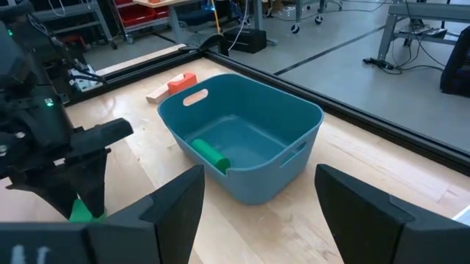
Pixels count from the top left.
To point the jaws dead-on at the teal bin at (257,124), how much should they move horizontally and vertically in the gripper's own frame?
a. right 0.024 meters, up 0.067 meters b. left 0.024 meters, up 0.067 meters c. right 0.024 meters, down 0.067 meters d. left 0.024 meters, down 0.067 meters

c

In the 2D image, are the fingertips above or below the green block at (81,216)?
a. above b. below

a

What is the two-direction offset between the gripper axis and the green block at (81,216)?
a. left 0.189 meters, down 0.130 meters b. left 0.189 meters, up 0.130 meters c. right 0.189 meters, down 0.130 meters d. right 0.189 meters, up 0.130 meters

a

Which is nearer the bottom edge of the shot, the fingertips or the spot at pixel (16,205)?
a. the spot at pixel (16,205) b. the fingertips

a

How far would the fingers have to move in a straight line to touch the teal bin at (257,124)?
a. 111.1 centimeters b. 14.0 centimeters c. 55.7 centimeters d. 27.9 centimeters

d

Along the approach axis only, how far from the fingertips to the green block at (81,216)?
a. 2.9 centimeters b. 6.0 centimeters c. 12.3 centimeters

c

